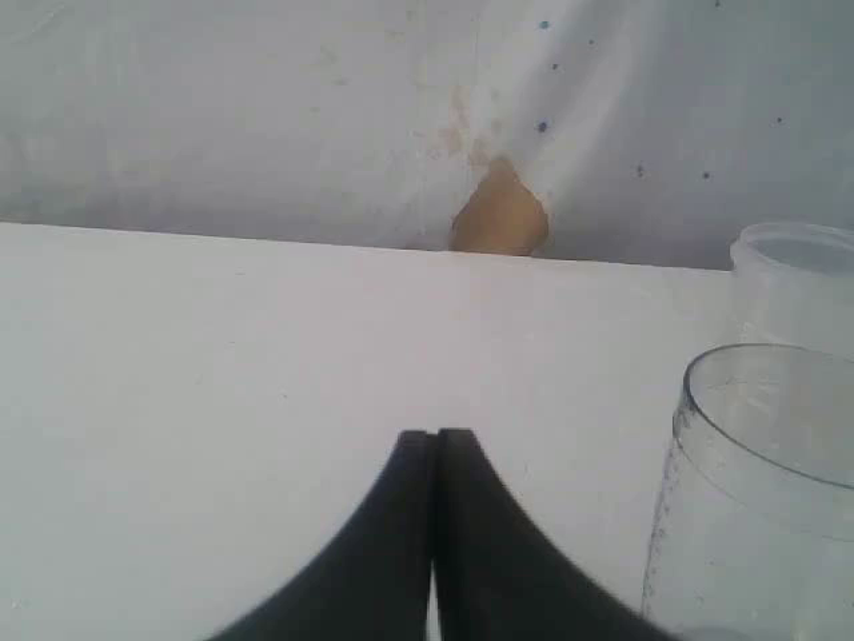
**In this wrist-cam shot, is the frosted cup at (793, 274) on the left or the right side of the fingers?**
Going by the photo, right.

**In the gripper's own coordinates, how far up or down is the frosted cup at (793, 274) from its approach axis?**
Shift 5.3 centimeters down.

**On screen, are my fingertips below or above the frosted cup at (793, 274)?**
In the picture, the fingertips are below the frosted cup at (793, 274).

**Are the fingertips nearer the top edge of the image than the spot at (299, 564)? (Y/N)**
Y.

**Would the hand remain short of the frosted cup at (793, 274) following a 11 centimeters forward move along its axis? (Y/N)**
Y

